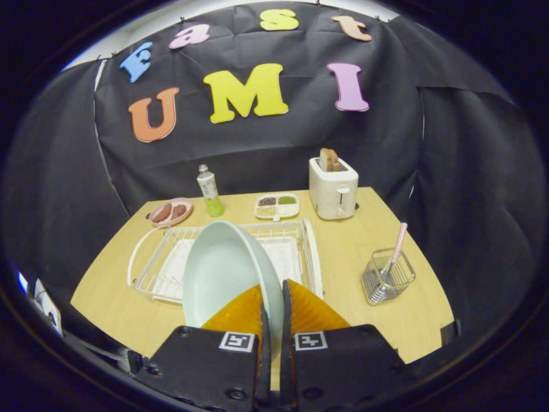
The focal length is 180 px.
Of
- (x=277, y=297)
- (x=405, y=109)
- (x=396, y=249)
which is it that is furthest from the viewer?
(x=405, y=109)

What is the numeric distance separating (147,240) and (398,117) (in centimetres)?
128.0

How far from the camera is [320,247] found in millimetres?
491

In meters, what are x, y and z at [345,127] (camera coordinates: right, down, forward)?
(0.324, -0.416, 0.728)

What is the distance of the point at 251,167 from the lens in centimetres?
85.0

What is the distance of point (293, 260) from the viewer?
44.7cm

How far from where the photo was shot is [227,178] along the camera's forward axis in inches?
34.66

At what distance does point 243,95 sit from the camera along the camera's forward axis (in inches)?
26.14

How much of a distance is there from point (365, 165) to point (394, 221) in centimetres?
40.6

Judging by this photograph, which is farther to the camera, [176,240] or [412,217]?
[412,217]

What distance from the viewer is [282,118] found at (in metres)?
0.724

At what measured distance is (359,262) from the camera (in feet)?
1.371

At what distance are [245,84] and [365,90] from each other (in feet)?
1.807

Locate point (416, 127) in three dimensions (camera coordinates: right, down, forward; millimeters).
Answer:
(738, -483, 655)

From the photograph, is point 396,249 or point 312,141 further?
point 312,141

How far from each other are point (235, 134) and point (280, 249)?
0.609 metres

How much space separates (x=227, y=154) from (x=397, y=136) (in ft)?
2.804

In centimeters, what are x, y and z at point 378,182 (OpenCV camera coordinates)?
(54.6, -14.8, 85.7)

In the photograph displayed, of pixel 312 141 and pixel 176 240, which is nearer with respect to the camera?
pixel 176 240

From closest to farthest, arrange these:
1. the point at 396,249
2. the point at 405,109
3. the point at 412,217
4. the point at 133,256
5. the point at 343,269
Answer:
the point at 396,249
the point at 343,269
the point at 133,256
the point at 405,109
the point at 412,217

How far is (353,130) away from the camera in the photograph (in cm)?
73.2

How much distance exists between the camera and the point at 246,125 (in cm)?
74.3

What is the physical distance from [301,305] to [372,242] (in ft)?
1.519
